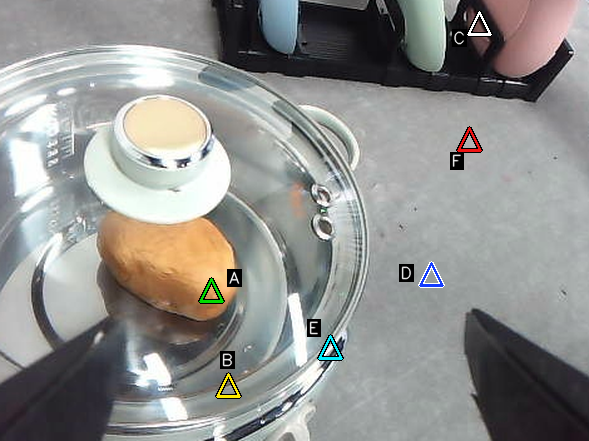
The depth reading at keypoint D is 51.6cm.
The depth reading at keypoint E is 29.3cm.
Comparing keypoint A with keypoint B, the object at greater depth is keypoint A.
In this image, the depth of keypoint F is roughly 64.3cm.
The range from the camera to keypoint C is 67.1cm.
